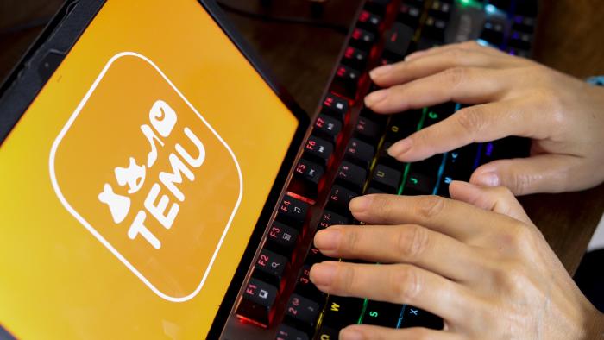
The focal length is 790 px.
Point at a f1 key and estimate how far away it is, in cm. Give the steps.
Location: (257, 302)
Opposite edges: (254, 323), (260, 280)
Size in the image = √((260 - 254)² + (323 - 280)²) = 43 px
True size ≈ 2.3 cm
Depth = focal length · true size / size in the image = 790 · 2.3 / 43 = 42.3 cm
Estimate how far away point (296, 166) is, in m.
0.469
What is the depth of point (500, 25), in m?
0.560
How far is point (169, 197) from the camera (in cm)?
41.3
